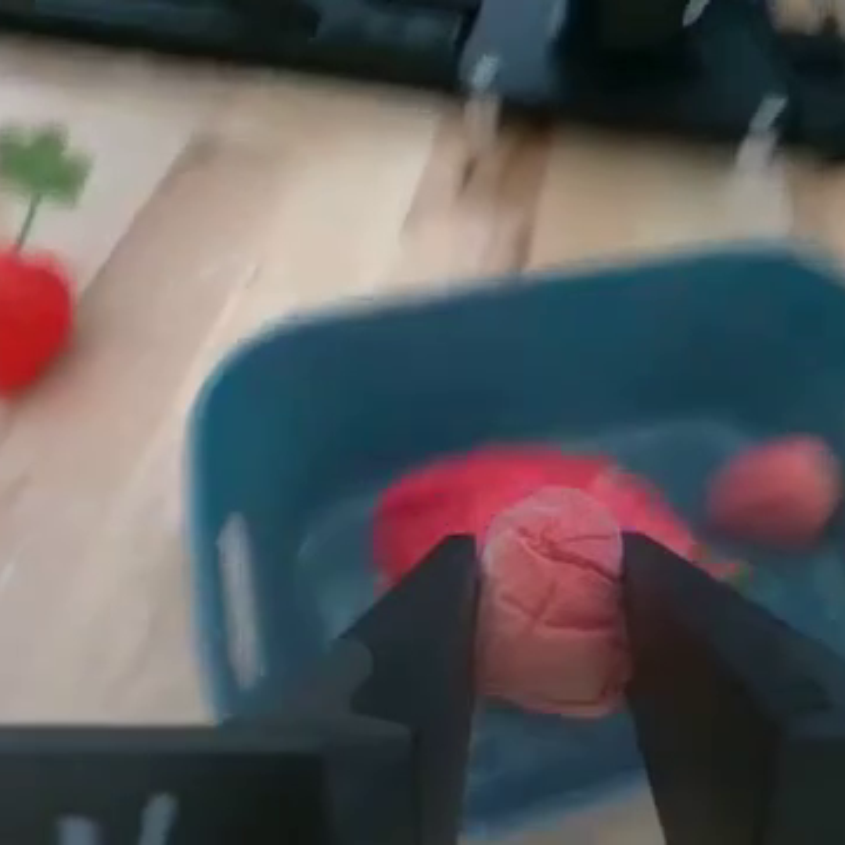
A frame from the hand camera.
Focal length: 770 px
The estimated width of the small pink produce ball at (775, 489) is 2.9 cm.
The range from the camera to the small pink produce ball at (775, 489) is 18.9 cm.
